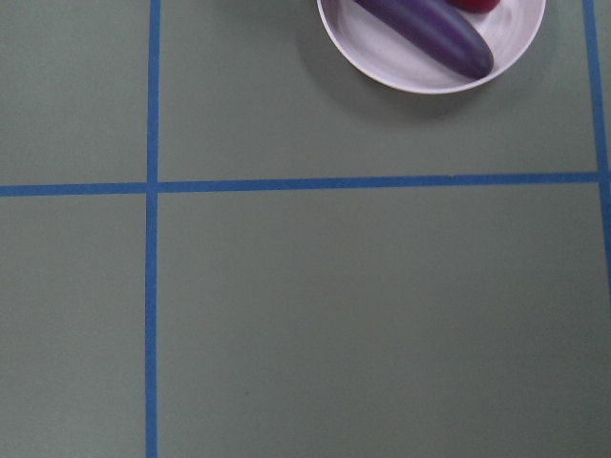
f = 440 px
the spot at (384, 39) camera depth	386 mm
the spot at (150, 195) depth	396 mm
the spot at (157, 424) ↔ the spot at (150, 195) distance	201 mm
depth reading for the spot at (157, 424)	386 mm
direct distance the spot at (172, 348)–the spot at (481, 15)	397 mm
